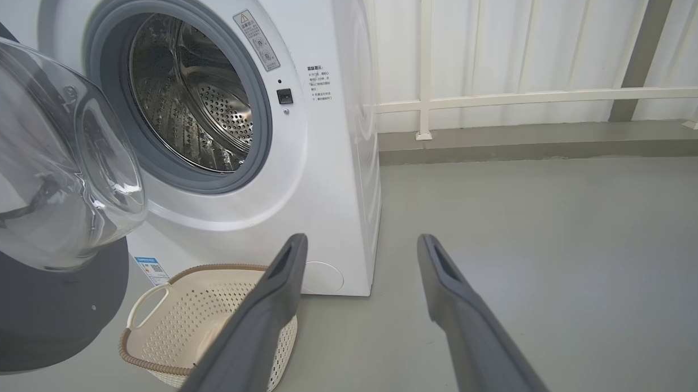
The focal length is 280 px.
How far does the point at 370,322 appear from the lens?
1.811 ft

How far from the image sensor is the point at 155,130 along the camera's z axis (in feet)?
1.689

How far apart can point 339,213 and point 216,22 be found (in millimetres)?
325

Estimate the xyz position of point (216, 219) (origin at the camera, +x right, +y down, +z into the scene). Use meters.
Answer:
(-0.263, 0.048, 0.554)

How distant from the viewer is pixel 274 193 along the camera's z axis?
49.7cm

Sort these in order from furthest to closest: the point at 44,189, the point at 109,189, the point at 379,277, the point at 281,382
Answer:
the point at 379,277
the point at 281,382
the point at 109,189
the point at 44,189

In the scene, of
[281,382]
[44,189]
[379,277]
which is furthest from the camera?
[379,277]

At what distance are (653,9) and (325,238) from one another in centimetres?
126.3

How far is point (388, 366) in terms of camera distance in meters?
0.472

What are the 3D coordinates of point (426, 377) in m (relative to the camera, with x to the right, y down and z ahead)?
(0.127, 0.299, 0.449)

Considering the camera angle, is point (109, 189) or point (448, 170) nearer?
point (109, 189)

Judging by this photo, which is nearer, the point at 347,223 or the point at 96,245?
the point at 96,245

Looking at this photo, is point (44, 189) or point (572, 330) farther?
point (572, 330)

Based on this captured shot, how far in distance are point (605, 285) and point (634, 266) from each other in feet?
0.329

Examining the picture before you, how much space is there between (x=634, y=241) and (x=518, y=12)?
0.799 m

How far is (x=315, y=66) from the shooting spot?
35.8cm

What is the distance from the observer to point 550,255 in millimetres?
636

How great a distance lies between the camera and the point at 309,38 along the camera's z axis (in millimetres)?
343

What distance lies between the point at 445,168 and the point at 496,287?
0.605 m

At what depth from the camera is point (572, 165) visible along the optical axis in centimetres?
99.1

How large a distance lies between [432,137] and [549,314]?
833 mm

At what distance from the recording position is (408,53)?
1054 mm

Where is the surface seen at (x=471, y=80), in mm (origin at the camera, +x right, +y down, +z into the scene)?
(477, -446, 1066)
